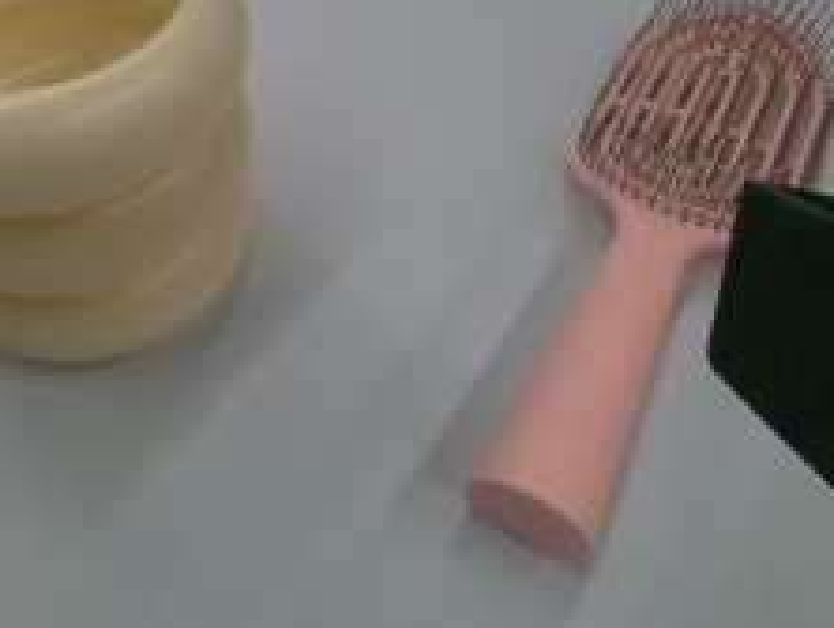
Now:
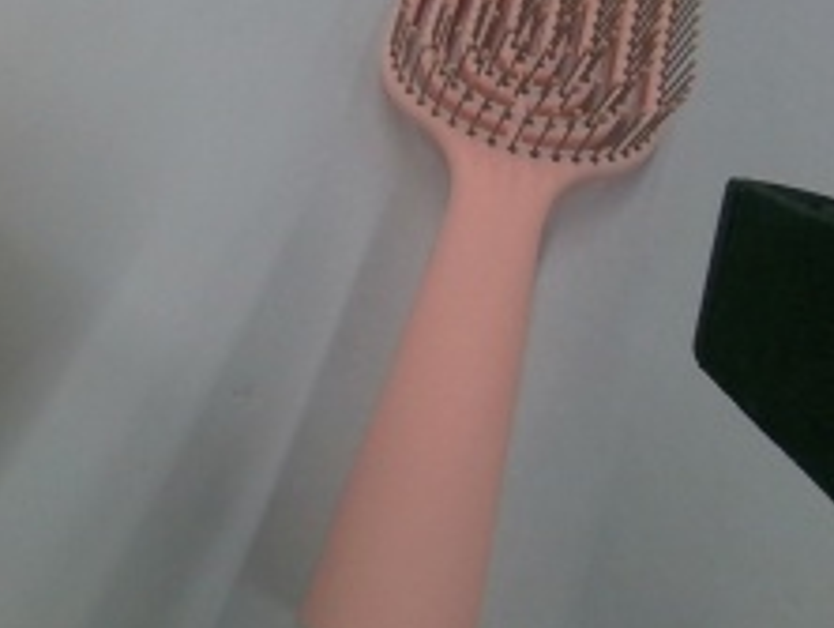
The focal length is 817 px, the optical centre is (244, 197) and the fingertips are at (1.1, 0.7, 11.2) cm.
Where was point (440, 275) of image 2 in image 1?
[600, 283]
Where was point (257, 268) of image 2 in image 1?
[455, 275]
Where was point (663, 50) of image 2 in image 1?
[798, 178]
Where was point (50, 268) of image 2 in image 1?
[304, 250]
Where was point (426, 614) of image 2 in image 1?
[572, 472]
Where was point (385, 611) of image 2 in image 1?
[542, 461]
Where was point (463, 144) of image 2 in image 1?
[628, 204]
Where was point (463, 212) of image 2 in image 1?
[621, 248]
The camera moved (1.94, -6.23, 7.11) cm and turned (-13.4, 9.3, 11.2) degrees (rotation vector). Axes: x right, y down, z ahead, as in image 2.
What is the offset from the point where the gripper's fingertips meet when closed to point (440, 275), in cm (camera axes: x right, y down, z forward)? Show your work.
Same point in image 1: (600, 283)
Lens distortion: small
Without the rotation = (600, 283) rotated by (13.4, -9.3, -11.2) degrees = (446, 37)
Parallax in y = 37 - 275 = -238 px
Pixels from centre = 37 - 197 = -160 px
Depth = (focal length × move down - pixels from centre × move ahead) / parallax = (817 × (-6.23) - (-160) × 7.11) / (-238) = (-5089.91 - (-1137.6)) / (-238) = -3952.31 / (-238) = 16.6 cm
Right of the camera = (x - centre x) × depth / focal length = (440 - 244) × 16.6 / 817 = 4.0 cm
Down from the camera = (y - centre y) × depth / focal length = (275 - 197) × 16.6 / 817 = 1.6 cm
Offset = (right, down, depth) - fingertips = (4.0, 1.6, 16.6) - (1.1, 0.7, 11.2) = (2.9, 0.9, 5.4) cm
Is that point where the fingertips would close? no
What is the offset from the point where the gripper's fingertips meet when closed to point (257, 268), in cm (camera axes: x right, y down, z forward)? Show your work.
Same point in image 1: (455, 275)
Lens distortion: small
Without the rotation = (455, 275) rotated by (13.4, -9.3, -11.2) degrees = (312, 55)
Parallax in y = 55 - 268 = -213 px
Pixels from centre = 55 - 197 = -142 px
Depth = (focal length × move down - pixels from centre × move ahead) / parallax = (817 × (-6.23) - (-142) × 7.11) / (-213) = (-5089.91 - (-1009.62)) / (-213) = -4080.29 / (-213) = 19.2 cm
Right of the camera = (x - centre x) × depth / focal length = (257 - 244) × 19.2 / 817 = 0.3 cm
Down from the camera = (y - centre y) × depth / focal length = (268 - 197) × 19.2 / 817 = 1.7 cm
Offset = (right, down, depth) - fingertips = (0.3, 1.7, 19.2) - (1.1, 0.7, 11.2) = (-0.8, 1.0, 8.0) cm
Is that point where the fingertips would close? no
